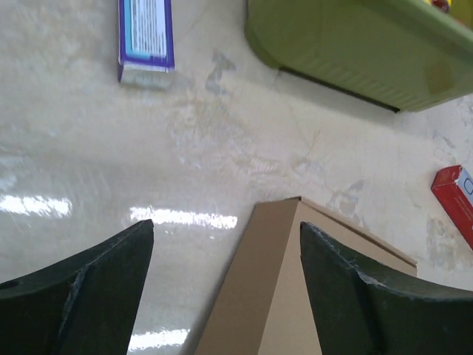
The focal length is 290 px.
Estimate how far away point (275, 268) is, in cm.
24.6
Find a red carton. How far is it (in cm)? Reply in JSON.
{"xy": [452, 186], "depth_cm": 45.1}
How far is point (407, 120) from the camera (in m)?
0.49
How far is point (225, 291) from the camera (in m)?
0.27
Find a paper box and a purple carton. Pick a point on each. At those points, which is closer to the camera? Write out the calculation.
Paper box: at (261, 312), depth ~ 23.1 cm
Purple carton: at (145, 21), depth ~ 26.1 cm
Compare the depths: 23.1 < 26.1
Closer to the camera: paper box
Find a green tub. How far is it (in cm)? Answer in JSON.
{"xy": [397, 53], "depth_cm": 30.8}
